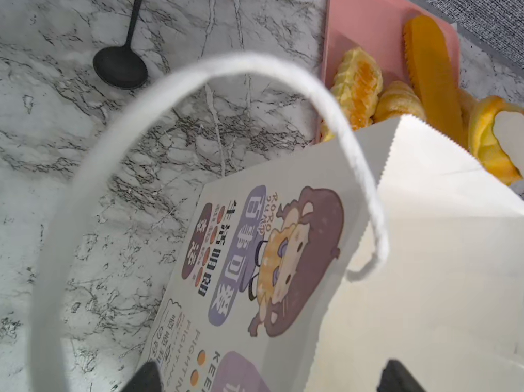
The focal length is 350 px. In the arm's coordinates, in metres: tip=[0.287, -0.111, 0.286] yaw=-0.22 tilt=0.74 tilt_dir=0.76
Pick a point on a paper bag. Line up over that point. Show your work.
Paper bag: at (429, 295)
Where the gripper would land: (133, 275)
Error right in the picture ≈ 0.141 m
Error up in the picture ≈ 0.003 m
Picture right, in the arm's axes = (cos(yaw), sin(yaw)) = (cos(-0.22), sin(-0.22)) = (0.976, -0.218)
Picture up, in the arm's axes = (-sin(yaw), cos(yaw)) = (0.218, 0.976)
Move = error right × picture right + error up × picture up = 0.141 × (0.976, -0.218) + 0.003 × (0.218, 0.976) = (0.138, -0.028) m
New position = tip + move = (0.287, -0.111) + (0.138, -0.028) = (0.425, -0.139) m
Length of the move = √(0.138² + (-0.028)²) = 0.141 m
Lined up before the move (within 0.02 m)? 0.141 ≥ 0.02, so no
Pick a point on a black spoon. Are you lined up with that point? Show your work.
Black spoon: at (122, 67)
Where the gripper would land: (133, 275)
Error right in the picture ≈ -0.022 m
Error up in the picture ≈ 0.190 m
Picture right, in the arm's axes = (cos(yaw), sin(yaw)) = (cos(-0.22), sin(-0.22)) = (0.976, -0.218)
Picture up, in the arm's axes = (-sin(yaw), cos(yaw)) = (0.218, 0.976)
Move = error right × picture right + error up × picture up = -0.022 × (0.976, -0.218) + 0.190 × (0.218, 0.976) = (0.020, 0.190) m
New position = tip + move = (0.287, -0.111) + (0.020, 0.190) = (0.307, 0.079) m
Length of the move = √(0.020² + 0.190²) = 0.191 m
Lined up (within 0.02 m)? 0.191 ≥ 0.02, so no
